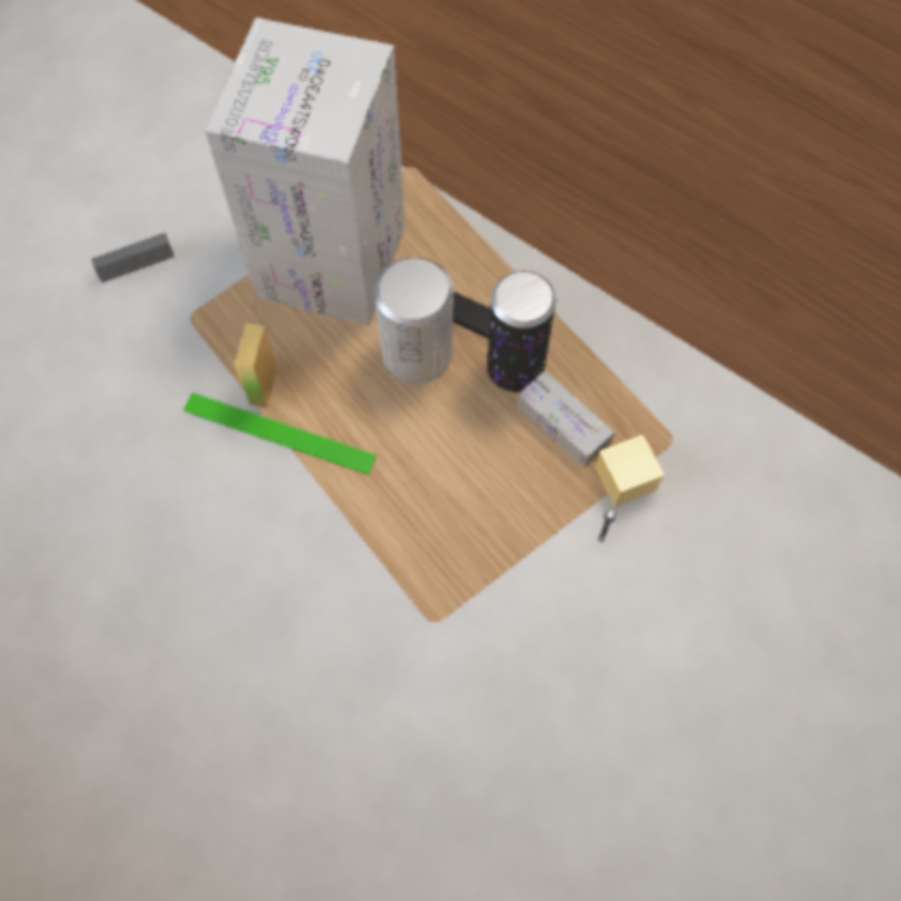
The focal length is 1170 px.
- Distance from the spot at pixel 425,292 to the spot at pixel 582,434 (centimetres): 18.7
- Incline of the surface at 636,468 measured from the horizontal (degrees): 0
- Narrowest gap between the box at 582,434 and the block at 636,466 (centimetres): 0.6
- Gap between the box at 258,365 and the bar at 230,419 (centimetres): 0.8
